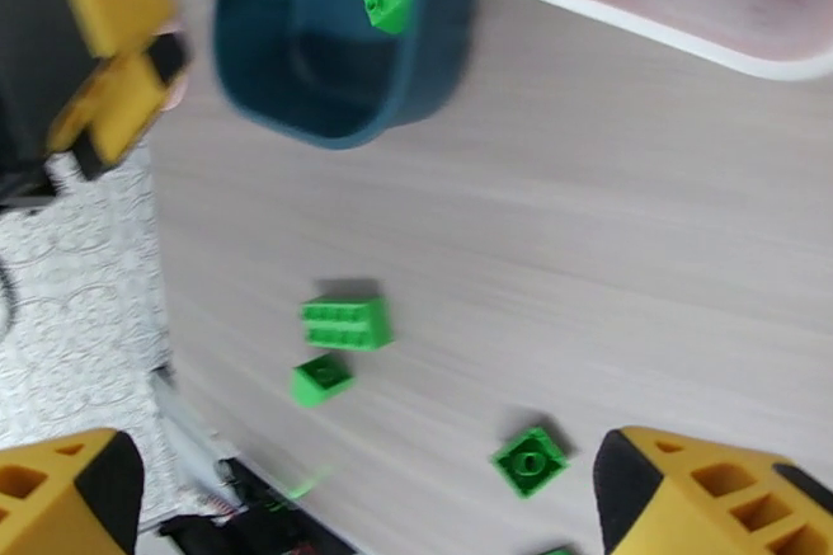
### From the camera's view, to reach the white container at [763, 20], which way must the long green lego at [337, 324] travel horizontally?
right

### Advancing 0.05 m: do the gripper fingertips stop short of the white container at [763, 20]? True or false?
true

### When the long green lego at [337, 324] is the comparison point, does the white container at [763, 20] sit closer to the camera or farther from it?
closer

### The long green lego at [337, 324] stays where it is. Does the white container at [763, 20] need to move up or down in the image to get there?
down

